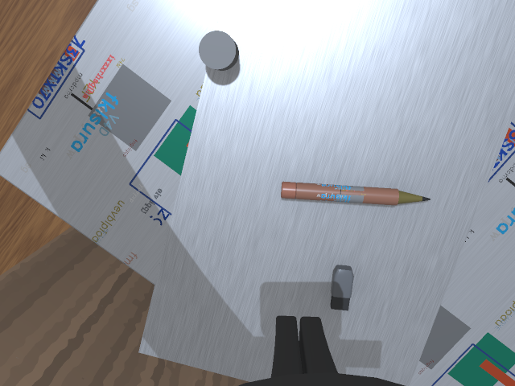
[request] How far am I from the marker, measured at the fingertips?
Options: 7 in | 12 in
[reply] 12 in
[request] What's the horizontal offset of the plug from the tool tip in this view?
Options: 2 in to the right | 2 in to the left
[reply] 2 in to the right
[request] Is the spot at x=207, y=195 left or right of the robot hand?
Options: right | left
[reply] left
[request] Do we move right or left to line up with the spot at x=467, y=121?
Options: right | left
[reply] right
[request] Along the line the hand is pointing, how far ahead of the fingertips does the plug lie?
Options: 6 in | 12 in | 3 in | 25 in
[reply] 12 in
[request] pointing at the cylinder: required horizontal and vertical move
Options: 2 in to the right, then 4 in down | 2 in to the left, then 4 in up | 2 in to the right, then 4 in up | 2 in to the left, then 4 in down
[reply] 2 in to the left, then 4 in up
[request] Give the distance from the end effector fingertips to the spot at x=324, y=263.
Options: 20 in | 13 in
[reply] 13 in
[request] Report the distance the spot at x=207, y=195 lies ahead of the fingertips along the gripper's heading.
Options: 13 in | 20 in
[reply] 13 in
